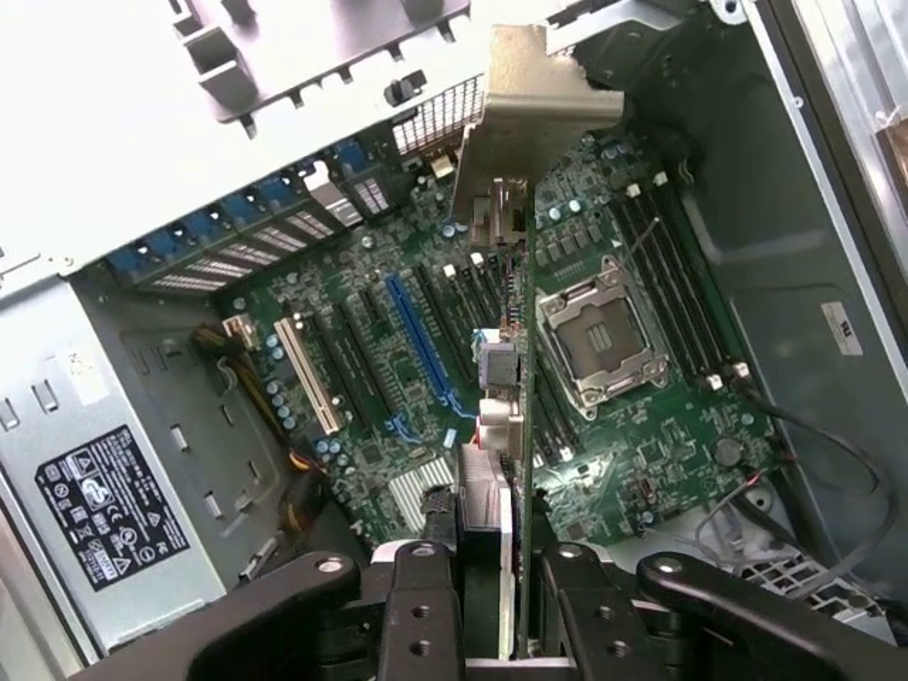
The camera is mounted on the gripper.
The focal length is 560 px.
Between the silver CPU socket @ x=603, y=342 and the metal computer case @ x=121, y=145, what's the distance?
Approximately 37.9 cm

